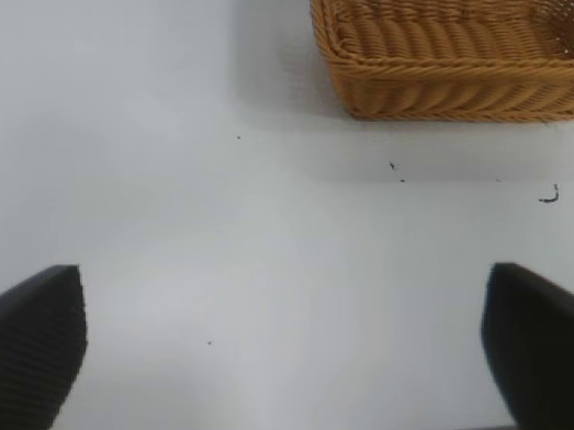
camera-nearest of the point at (x=397, y=197) and the point at (x=263, y=53)	point at (x=397, y=197)
nearest pick (the point at (x=431, y=416), the point at (x=448, y=158))	point at (x=431, y=416)
measured depth of the point at (x=487, y=102) (centimetres)	40
further back: the point at (x=126, y=256) or the point at (x=173, y=418)	point at (x=126, y=256)
distance the point at (x=126, y=256) to the point at (x=431, y=416) (centimetres)	20
